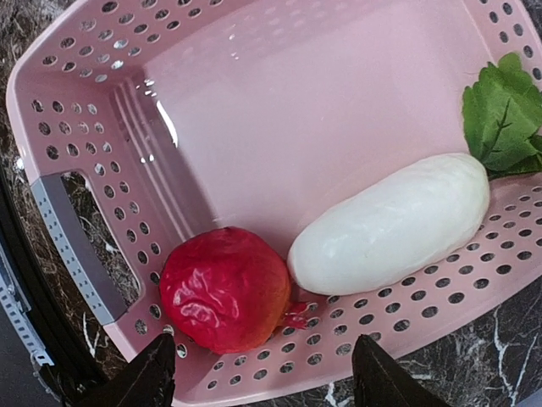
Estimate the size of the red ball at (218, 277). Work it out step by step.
Real size ≈ 6.7 cm
Opposite edges: (193, 237), (261, 344)
Apparent size = √((261 − 193)² + (344 − 237)²) = 127 px
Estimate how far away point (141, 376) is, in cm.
6.5
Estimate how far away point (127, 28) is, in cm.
12.7
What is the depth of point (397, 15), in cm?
14.9
